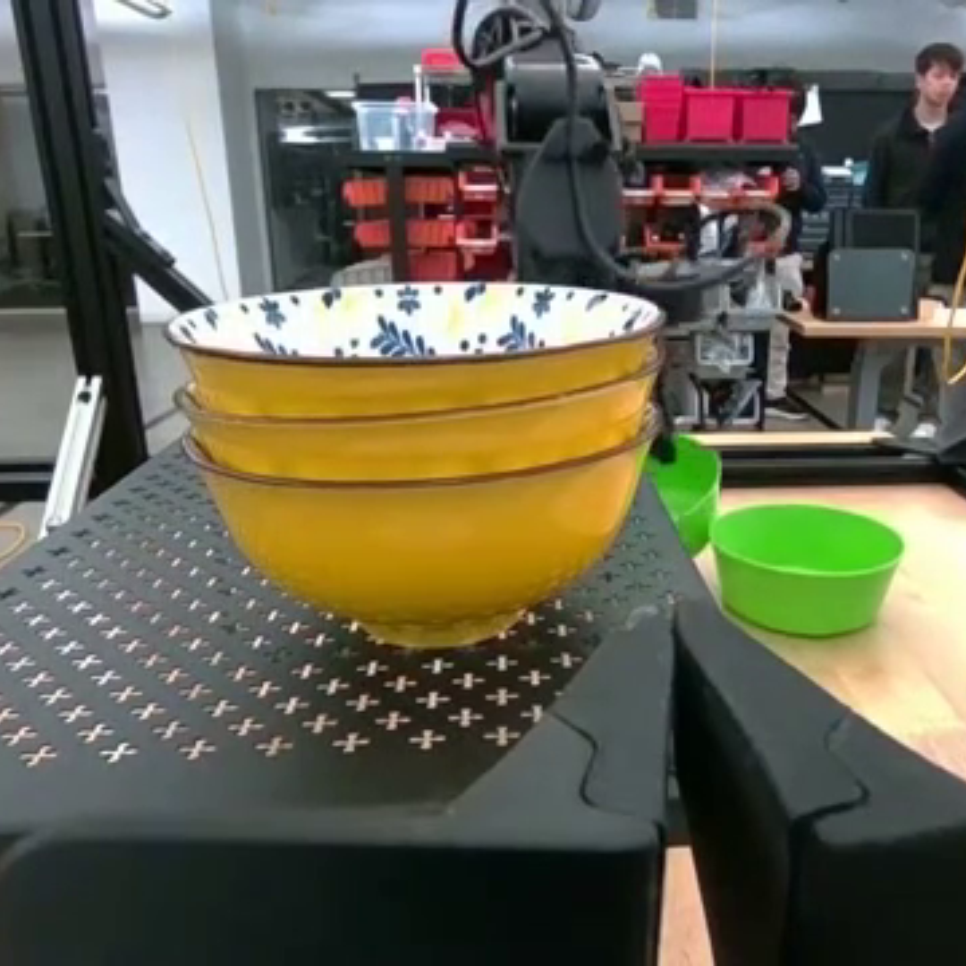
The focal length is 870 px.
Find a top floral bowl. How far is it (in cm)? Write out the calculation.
Position in the image: (312, 366)
Opposite edges: (187, 356), (651, 342)
Size in pixels = √((651 − 187)² + (356 − 342)²) = 464 px
Real size ≈ 9.9 cm
Distance = focal length × real size ÷ size in pixels = 870 × 9.9 ÷ 464 = 18.6 cm
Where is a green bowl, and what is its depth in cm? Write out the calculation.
Position in the image: (819, 594)
Opposite edges: (717, 570), (894, 570)
Size in pixels = 894 − 717 = 177 px
Real size ≈ 10.6 cm
Distance = focal length × real size ÷ size in pixels = 870 × 10.6 ÷ 177 = 52.1 cm
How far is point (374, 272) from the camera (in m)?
3.426
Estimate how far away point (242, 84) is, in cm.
443.9
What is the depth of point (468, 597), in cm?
20.3
